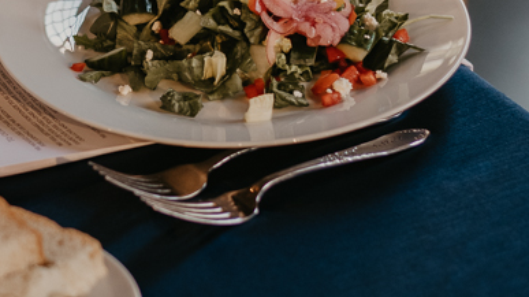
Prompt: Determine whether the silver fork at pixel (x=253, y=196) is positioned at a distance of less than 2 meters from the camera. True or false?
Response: True.

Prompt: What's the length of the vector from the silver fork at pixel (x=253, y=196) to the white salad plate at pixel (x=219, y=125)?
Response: Somewhere around 0.06 meters.

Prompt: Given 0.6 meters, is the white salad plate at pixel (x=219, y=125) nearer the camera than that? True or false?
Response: False.

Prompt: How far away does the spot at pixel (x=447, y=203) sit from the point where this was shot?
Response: Approximately 1.29 meters.

